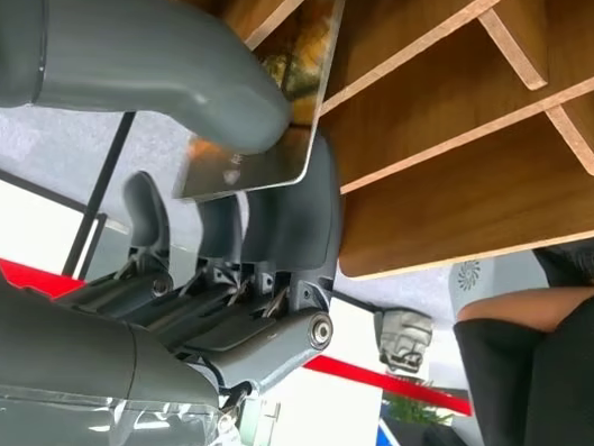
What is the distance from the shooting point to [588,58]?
9.6 centimetres

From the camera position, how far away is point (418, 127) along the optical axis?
0.131 metres

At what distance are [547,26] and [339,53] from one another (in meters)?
0.049

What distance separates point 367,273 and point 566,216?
0.066 meters

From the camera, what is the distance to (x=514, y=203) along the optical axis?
0.130 meters

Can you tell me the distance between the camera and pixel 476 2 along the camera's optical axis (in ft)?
0.306

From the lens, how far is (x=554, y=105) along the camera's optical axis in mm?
102

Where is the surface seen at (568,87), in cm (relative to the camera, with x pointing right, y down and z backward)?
(5.4, -2.7, -9.7)

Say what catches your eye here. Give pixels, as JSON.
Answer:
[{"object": "card", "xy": [274, 170]}, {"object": "rack", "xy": [528, 125]}]

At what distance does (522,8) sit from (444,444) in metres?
1.163

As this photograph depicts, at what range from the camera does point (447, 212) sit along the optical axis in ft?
0.484

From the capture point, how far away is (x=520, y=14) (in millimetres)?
101

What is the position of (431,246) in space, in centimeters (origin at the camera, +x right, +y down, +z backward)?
(4.1, 0.7, -14.8)

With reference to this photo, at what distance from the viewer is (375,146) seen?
14.4 centimetres

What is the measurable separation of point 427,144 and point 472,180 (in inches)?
1.05
